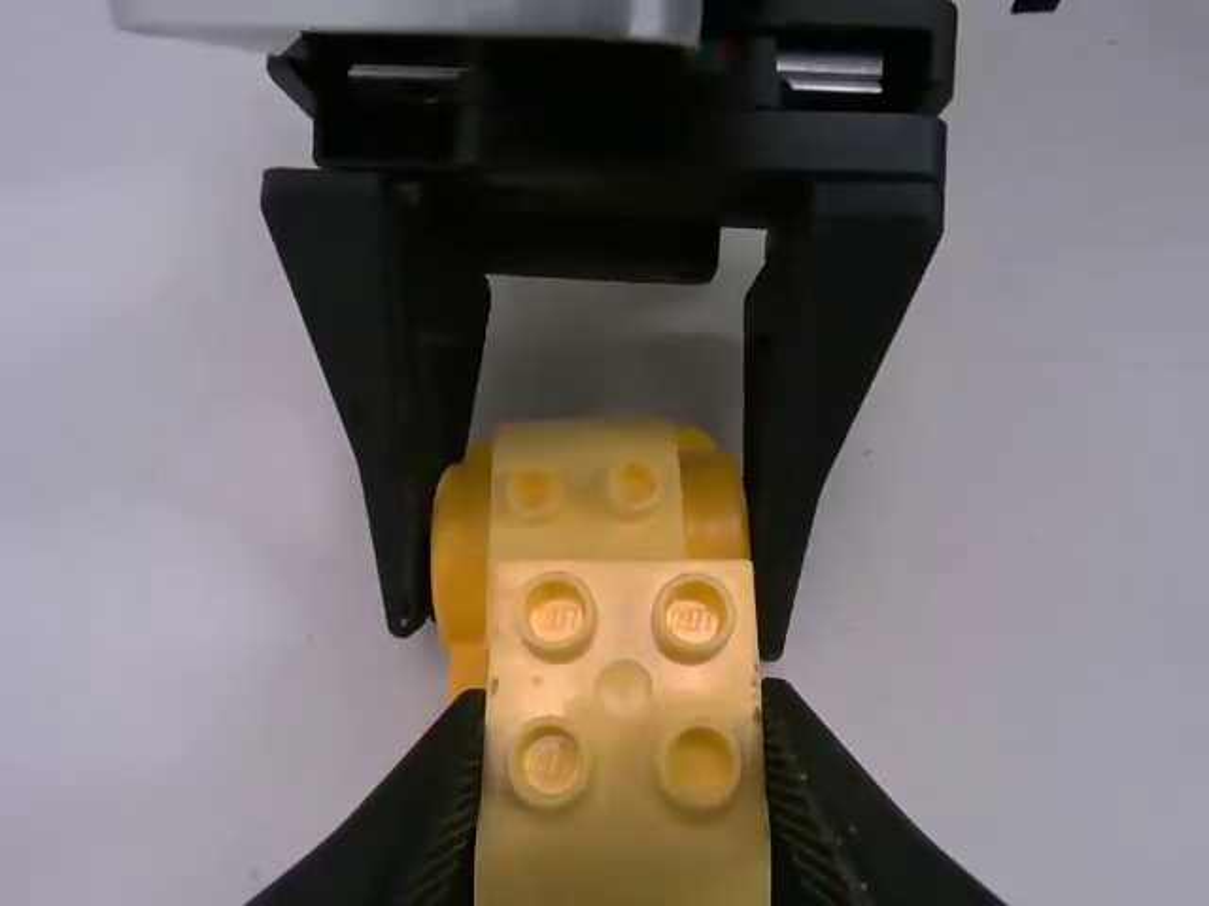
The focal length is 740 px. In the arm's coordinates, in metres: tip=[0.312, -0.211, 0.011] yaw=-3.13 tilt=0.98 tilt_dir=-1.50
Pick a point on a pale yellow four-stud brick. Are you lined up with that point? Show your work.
Pale yellow four-stud brick: at (626, 793)
Spot straight below the gripper: (624, 727)
Offset right in the picture: about 0.002 m
Offset up in the picture: about -0.009 m
Picture right, in the arm's axes = (cos(yaw), sin(yaw)) = (cos(-3.13), sin(-3.13)) = (-1.000, -0.012)
Picture up, in the arm's axes = (-sin(yaw), cos(yaw)) = (0.012, -1.000)
Move = offset right * picture right + offset up * picture up = 0.002 * (-1.000, -0.012) + (-0.009) * (0.012, -1.000) = (-0.002, 0.009) m
Target = tip + move = (0.312, -0.211) + (-0.002, 0.009) = (0.310, -0.202) m
Distance to move = sqrt((-0.002)^2 + 0.009^2) = 0.009 m
Lined up (within 0.02 m)? 0.009 < 0.02, so yes
